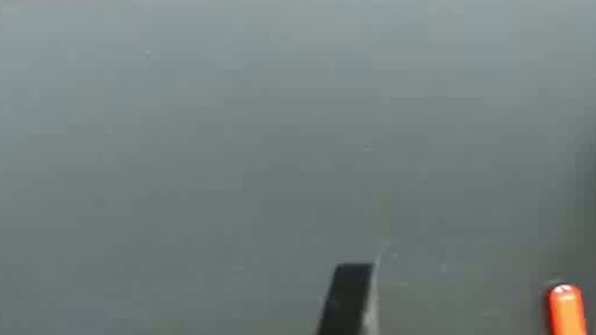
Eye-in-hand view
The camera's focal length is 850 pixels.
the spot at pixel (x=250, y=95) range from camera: 44.7 centimetres
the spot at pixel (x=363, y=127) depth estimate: 45.3 centimetres
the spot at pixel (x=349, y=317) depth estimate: 13.3 centimetres
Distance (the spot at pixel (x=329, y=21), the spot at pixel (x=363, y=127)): 5.8 centimetres
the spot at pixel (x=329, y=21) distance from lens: 44.5 centimetres
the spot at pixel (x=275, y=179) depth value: 45.3 centimetres
